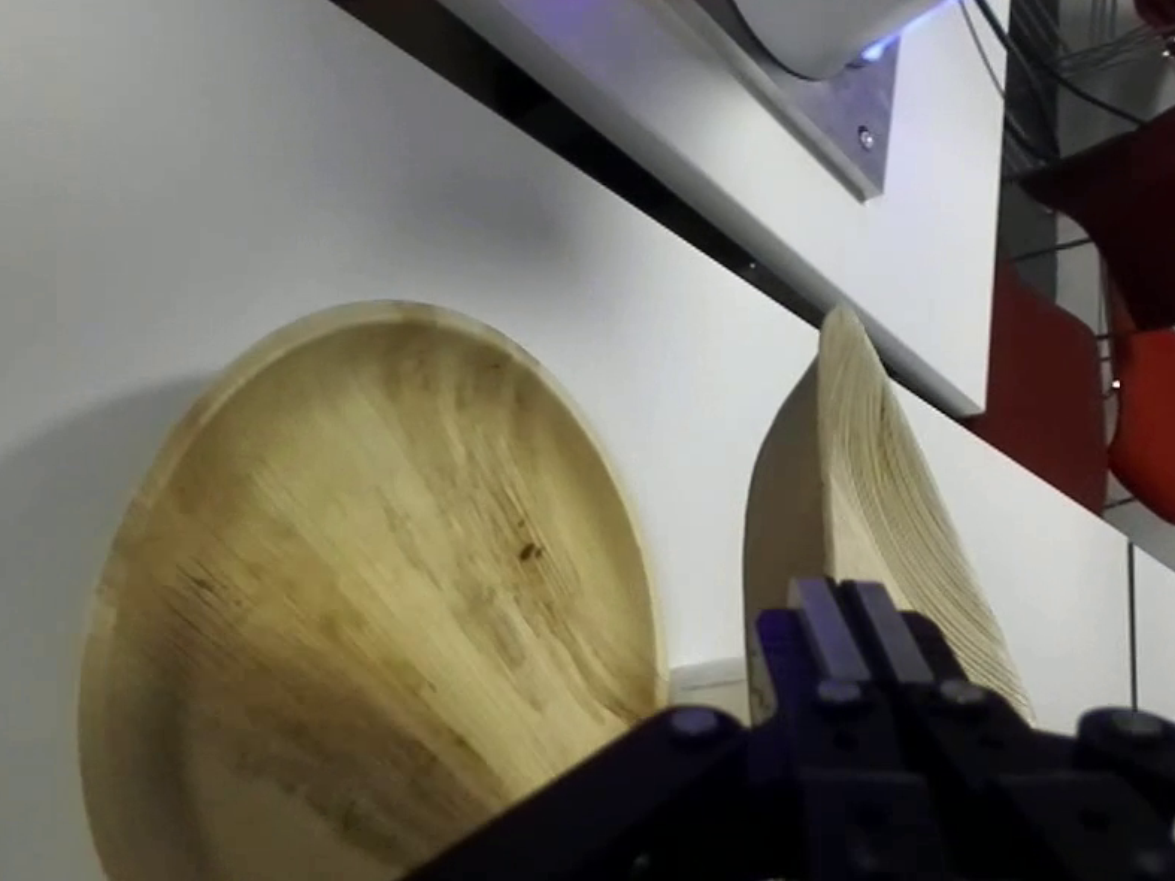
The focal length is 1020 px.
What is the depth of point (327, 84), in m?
0.410
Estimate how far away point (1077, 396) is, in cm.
171.5
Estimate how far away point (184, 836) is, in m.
0.308
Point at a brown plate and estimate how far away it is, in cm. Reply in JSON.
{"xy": [372, 650], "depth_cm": 36.2}
